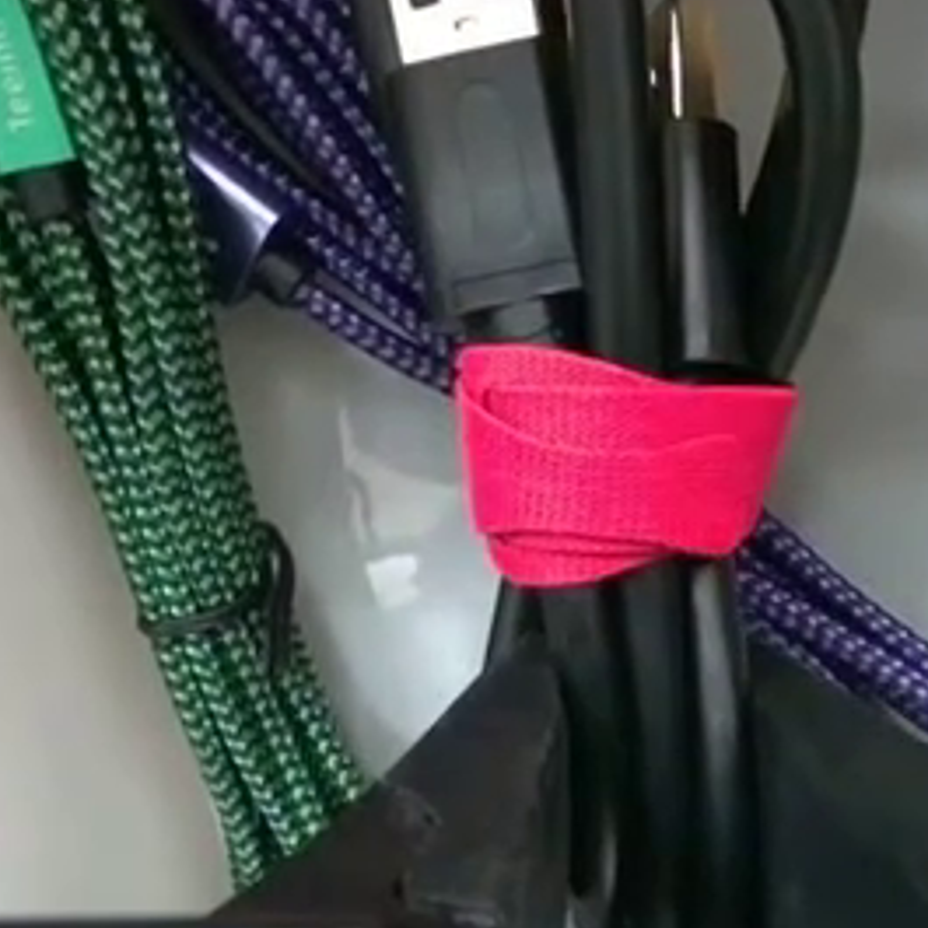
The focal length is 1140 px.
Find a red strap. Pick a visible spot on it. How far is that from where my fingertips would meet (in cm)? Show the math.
Where the fingertips would meet: pixel (654, 686), depth ≈ 11.0 cm
Red strap: pixel (618, 383), depth ≈ 8.7 cm
Forward = object depth − fingertip depth = 8.7 − 11.0 = -2.3 cm
Right of the fingertips ≈ -0.5 cm
Down from the fingertips ≈ -2.7 cm
Distance = √(forward² + right² + down²) = √((-2.3)² + (-0.5)² + (-2.7)²) = 3.6 cm
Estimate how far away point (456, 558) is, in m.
0.144
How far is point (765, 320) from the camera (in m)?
0.095
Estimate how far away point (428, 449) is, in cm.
14.1
